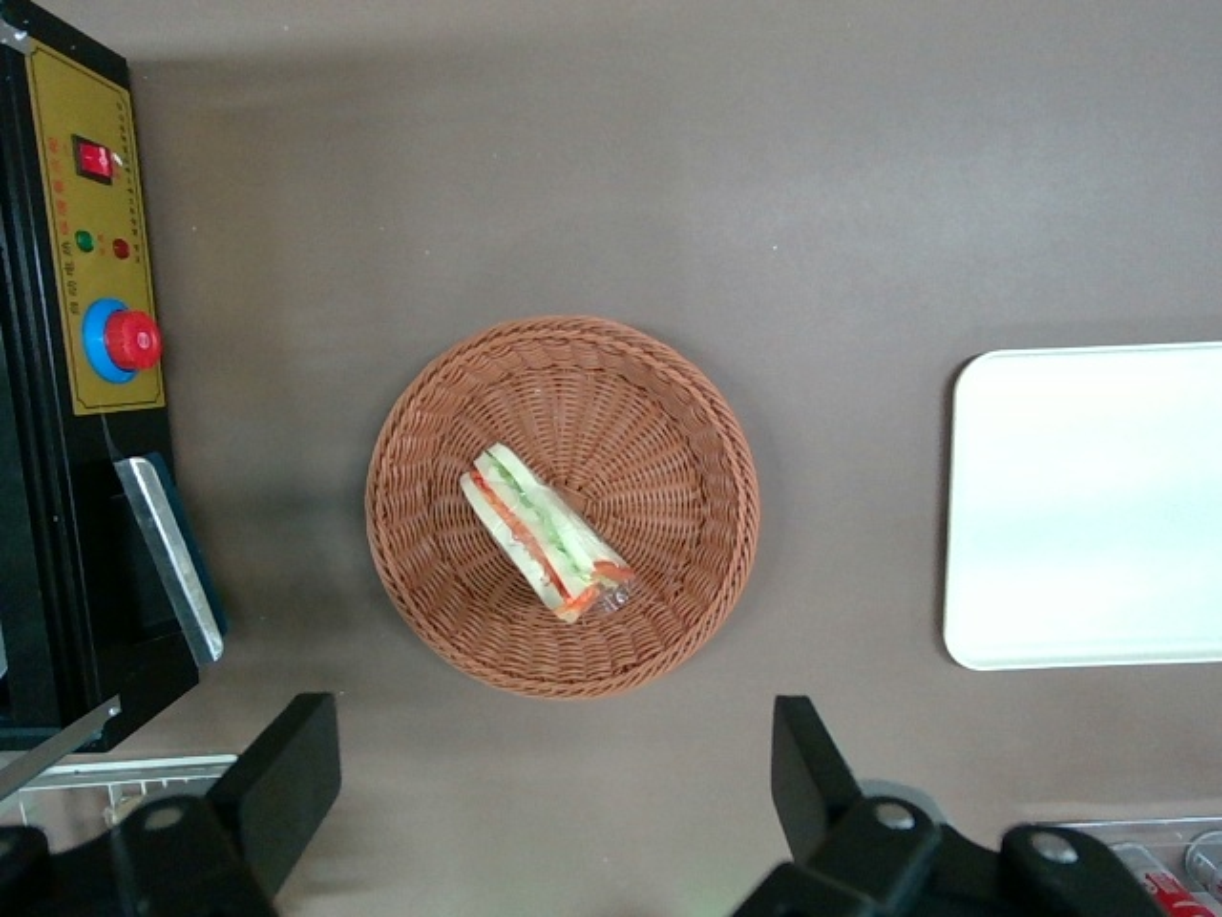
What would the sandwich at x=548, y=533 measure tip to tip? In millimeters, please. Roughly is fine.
Roughly 155 mm.

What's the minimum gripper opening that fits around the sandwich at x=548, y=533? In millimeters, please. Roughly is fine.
Roughly 54 mm.

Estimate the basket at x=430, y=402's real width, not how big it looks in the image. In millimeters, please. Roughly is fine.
Roughly 291 mm.

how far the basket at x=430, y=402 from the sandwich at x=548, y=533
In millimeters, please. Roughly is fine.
Roughly 135 mm.

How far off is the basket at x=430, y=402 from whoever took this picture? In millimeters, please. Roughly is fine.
Roughly 545 mm.

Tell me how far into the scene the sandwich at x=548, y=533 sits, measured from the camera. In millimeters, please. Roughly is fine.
Roughly 509 mm.

